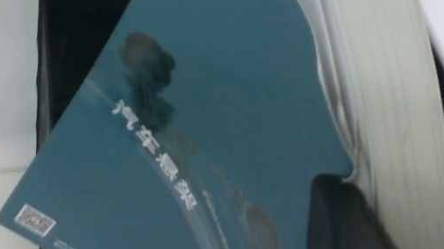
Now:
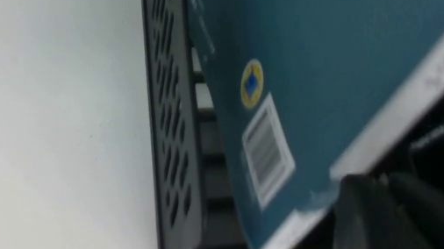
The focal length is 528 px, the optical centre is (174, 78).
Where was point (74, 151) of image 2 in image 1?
out of view
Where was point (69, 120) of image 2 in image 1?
out of view
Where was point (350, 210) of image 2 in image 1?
on the gripper
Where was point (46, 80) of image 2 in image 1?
out of view
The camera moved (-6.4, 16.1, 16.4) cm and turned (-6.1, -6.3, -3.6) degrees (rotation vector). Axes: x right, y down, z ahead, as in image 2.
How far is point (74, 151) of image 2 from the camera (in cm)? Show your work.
In image 1: out of view, so can't triangulate
Depth by eye ~ 31.6 cm
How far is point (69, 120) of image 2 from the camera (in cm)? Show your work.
In image 1: out of view, so can't triangulate
Depth by eye ~ 32.5 cm
